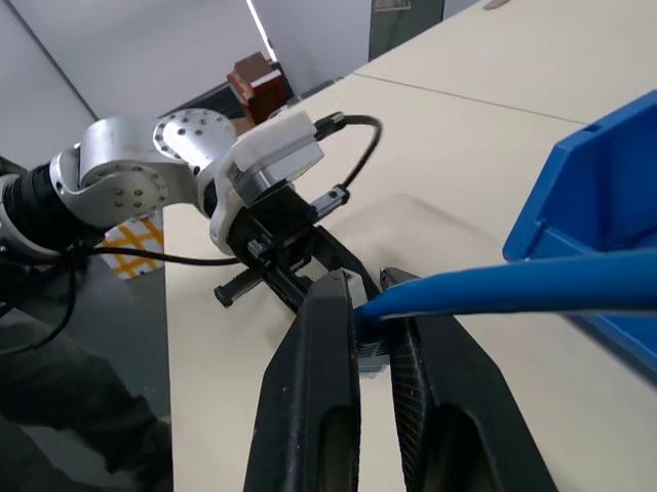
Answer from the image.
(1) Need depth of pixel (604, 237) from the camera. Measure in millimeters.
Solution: 208
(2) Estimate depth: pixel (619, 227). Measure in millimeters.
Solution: 209
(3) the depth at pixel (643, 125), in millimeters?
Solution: 177
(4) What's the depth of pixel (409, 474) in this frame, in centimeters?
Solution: 6.9
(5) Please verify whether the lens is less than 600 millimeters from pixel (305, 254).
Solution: yes
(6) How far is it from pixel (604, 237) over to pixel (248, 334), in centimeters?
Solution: 22.6
